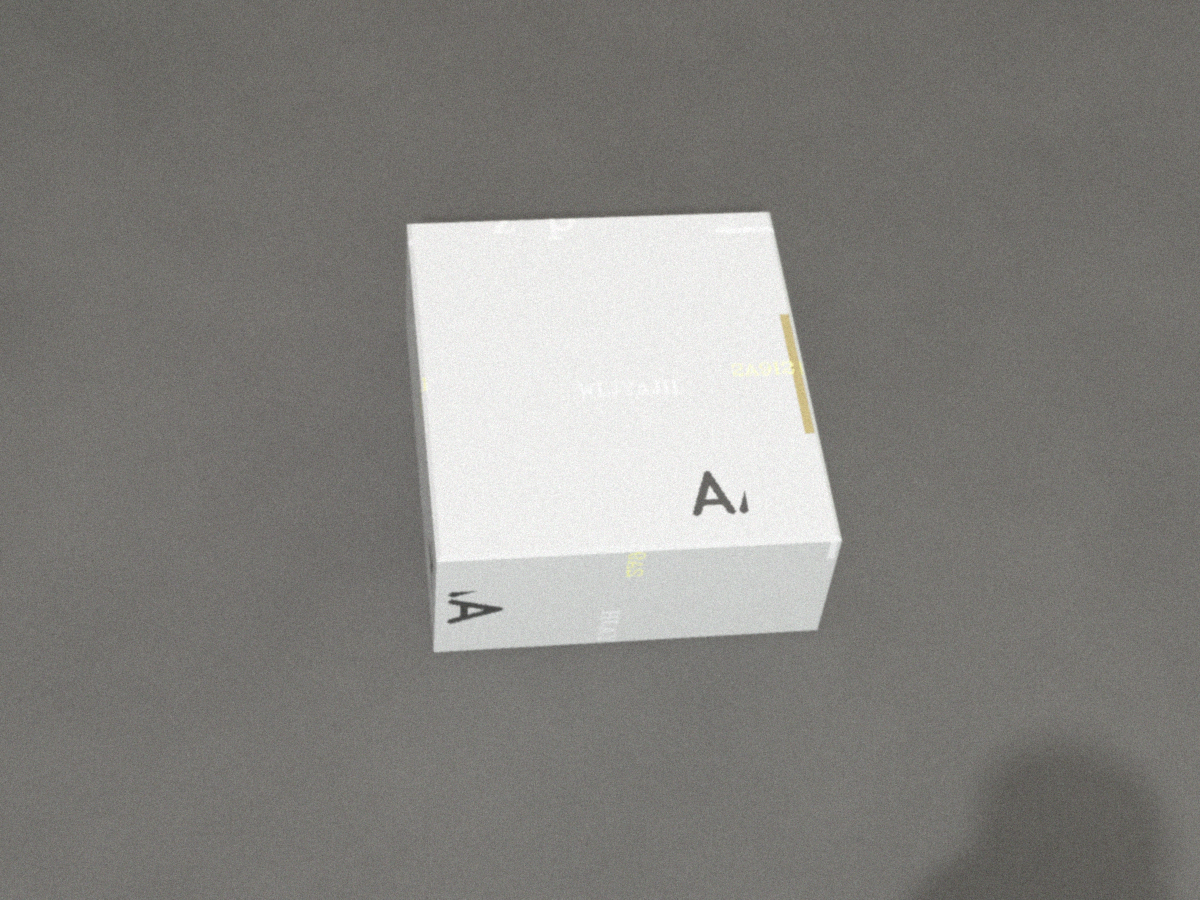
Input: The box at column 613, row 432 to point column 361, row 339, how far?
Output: Around 2.8 inches
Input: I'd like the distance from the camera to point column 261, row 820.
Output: Around 14.9 inches
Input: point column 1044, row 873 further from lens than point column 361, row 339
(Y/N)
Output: N
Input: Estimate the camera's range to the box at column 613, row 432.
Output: Around 15.6 inches
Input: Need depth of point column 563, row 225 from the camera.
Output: Around 16.8 inches
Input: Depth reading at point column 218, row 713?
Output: Around 15.4 inches
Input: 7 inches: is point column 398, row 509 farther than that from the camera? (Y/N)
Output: Y
